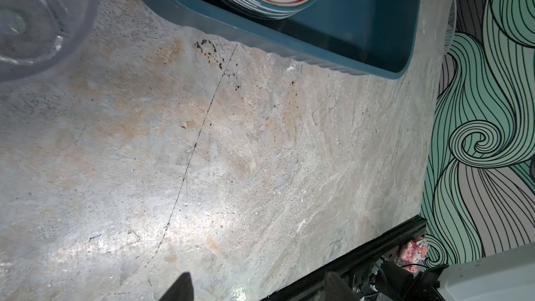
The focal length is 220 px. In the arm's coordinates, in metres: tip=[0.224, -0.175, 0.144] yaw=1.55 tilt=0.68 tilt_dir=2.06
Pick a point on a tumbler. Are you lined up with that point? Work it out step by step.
Tumbler: pixel (9, 22)
Spot straight below the gripper: (171, 196)
Gap right in the picture ≈ -0.089 m
Gap up in the picture ≈ 0.121 m
Picture right, in the arm's axes = (cos(yaw), sin(yaw)) = (cos(1.55), sin(1.55)) = (0.021, 1.000)
Picture up, in the arm's axes = (-sin(yaw), cos(yaw)) = (-1.000, 0.021)
Move = gap right × picture right + gap up × picture up = -0.089 × (0.021, 1.000) + 0.121 × (-1.000, 0.021) = (-0.123, -0.086) m
New position = tip + move = (0.224, -0.175) + (-0.123, -0.086) = (0.101, -0.261) m
Length of the move = √((-0.123)² + (-0.086)²) = 0.150 m
Lined up (within 0.02 m)? 0.150 ≥ 0.02, so no
